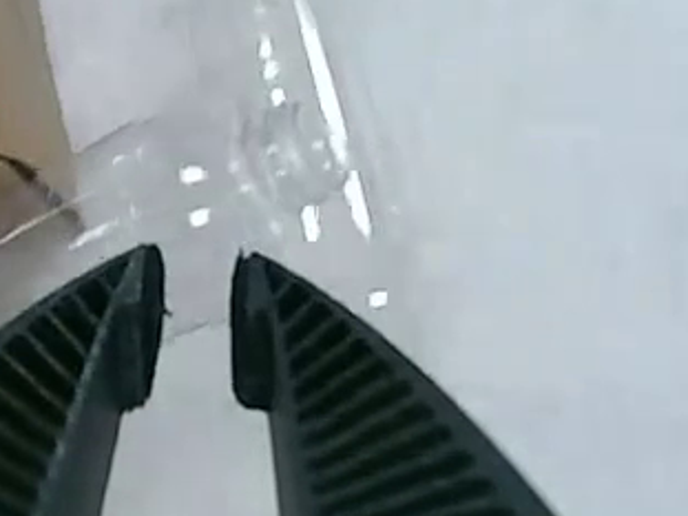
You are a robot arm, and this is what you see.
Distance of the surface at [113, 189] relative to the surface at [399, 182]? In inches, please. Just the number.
3.0
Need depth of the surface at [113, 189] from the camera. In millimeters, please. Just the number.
267
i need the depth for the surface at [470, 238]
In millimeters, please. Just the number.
258
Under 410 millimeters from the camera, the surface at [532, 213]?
yes
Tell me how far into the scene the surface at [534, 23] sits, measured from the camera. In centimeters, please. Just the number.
27.7
